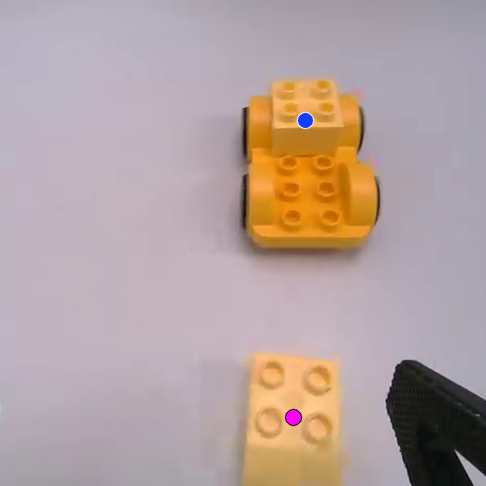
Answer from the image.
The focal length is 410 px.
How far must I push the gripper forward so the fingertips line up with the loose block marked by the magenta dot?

2.8 cm

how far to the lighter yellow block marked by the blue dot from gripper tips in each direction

right by 5.3 cm, up by 3.8 cm, forward by 12.4 cm

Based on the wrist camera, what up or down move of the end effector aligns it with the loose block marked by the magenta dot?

down by 4.3 cm

